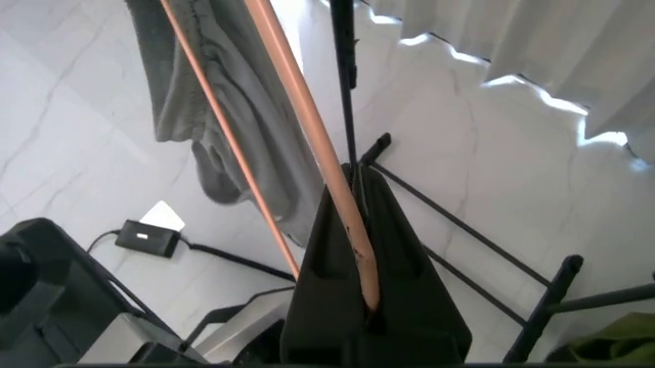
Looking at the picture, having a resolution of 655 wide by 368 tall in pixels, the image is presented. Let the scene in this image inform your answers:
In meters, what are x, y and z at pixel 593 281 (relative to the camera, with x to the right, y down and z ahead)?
(0.830, 0.300, 1.005)

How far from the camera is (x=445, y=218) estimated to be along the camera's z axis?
3.733ft

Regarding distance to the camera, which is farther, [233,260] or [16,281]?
[233,260]

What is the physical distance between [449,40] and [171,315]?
4.949 feet

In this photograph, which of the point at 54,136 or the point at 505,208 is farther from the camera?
the point at 54,136

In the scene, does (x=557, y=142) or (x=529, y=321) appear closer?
(x=529, y=321)

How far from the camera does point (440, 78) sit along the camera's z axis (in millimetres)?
1384

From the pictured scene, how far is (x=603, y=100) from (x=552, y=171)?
0.279 metres

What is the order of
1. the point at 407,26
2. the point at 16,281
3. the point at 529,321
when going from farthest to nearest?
the point at 407,26
the point at 529,321
the point at 16,281

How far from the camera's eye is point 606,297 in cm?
68.8

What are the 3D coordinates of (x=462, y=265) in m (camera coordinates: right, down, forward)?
(0.447, 0.262, 1.067)

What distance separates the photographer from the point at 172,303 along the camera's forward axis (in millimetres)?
1135

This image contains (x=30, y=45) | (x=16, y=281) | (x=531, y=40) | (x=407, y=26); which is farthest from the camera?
(x=30, y=45)

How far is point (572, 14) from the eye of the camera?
1003mm

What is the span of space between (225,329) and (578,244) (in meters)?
1.104

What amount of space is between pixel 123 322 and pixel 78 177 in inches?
51.27

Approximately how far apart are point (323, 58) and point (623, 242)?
4.296 ft

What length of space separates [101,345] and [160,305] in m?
0.855

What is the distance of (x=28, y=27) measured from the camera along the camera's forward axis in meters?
1.837

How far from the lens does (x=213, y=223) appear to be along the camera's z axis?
1233 mm

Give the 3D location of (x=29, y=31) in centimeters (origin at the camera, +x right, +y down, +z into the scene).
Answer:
(-162.7, -84.9, 181.9)

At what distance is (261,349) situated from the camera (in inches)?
31.43

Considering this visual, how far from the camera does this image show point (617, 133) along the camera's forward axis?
3.825ft
